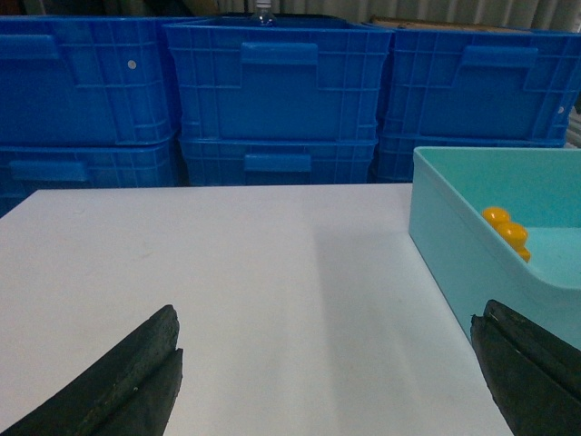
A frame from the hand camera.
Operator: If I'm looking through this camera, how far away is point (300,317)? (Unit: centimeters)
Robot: It's roughly 31.5 cm from the lens.
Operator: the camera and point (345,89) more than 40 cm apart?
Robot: yes
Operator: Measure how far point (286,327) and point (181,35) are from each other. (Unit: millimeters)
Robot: The distance is about 404 mm.
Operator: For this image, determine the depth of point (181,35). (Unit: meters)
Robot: Close to 0.481 m.
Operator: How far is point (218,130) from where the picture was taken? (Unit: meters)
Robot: Somewhere near 0.550 m.
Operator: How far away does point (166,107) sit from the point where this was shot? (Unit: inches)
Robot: About 20.6 in.
